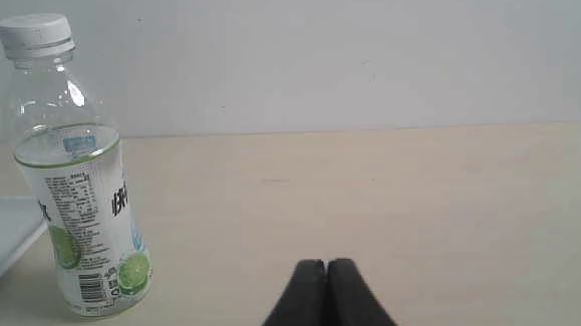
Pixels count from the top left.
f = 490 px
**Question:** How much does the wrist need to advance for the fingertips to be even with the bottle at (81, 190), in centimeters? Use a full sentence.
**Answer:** In the pointing direction, the distance still to close between the jaws and the bottle at (81, 190) is 20.4cm.

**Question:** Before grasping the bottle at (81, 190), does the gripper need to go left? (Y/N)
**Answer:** Y.

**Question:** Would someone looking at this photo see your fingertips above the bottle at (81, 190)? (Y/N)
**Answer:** N.

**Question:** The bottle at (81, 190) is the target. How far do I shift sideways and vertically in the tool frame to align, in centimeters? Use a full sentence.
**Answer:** To center the bottle at (81, 190) on the tool axis, the gripper moves 15.8cm left and 6.2cm down.

